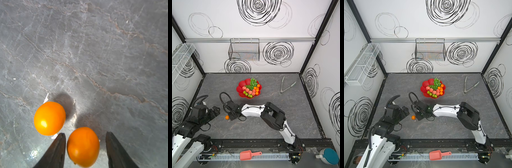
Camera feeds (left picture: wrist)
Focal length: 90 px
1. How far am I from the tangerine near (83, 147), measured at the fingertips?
The tangerine near (83, 147) lies roughly 13 millimeters from the fingertips.
